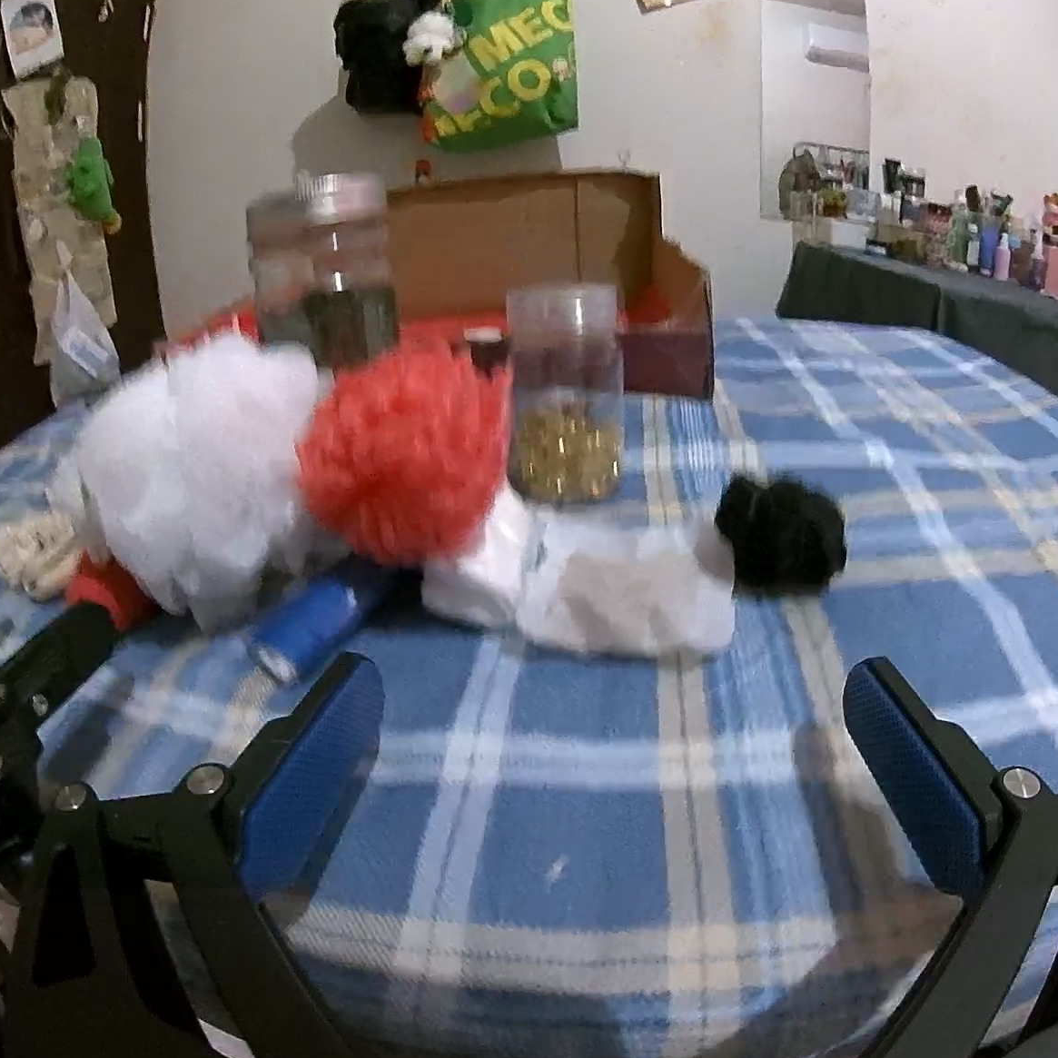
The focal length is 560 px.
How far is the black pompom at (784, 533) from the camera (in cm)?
16.4
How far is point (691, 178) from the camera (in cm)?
117.4
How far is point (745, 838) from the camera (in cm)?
9.4
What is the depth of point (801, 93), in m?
1.050
